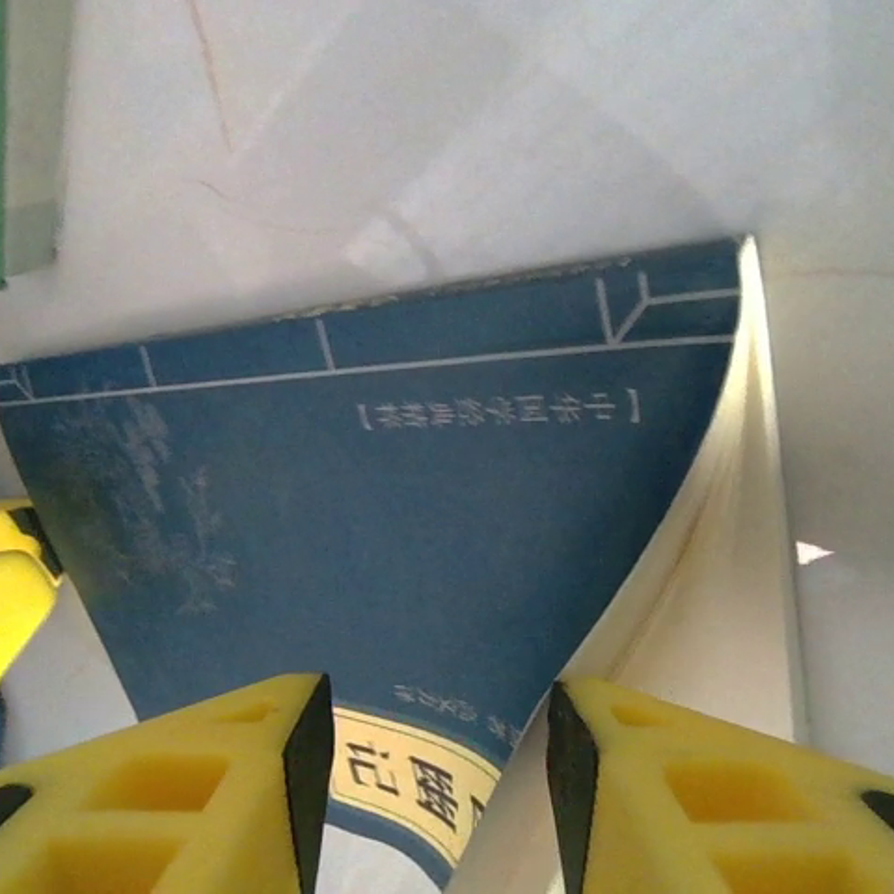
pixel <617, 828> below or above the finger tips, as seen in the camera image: Below
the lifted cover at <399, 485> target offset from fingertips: Left: 1cm, up: 1cm, forward: 5cm
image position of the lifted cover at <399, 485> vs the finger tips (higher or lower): Higher
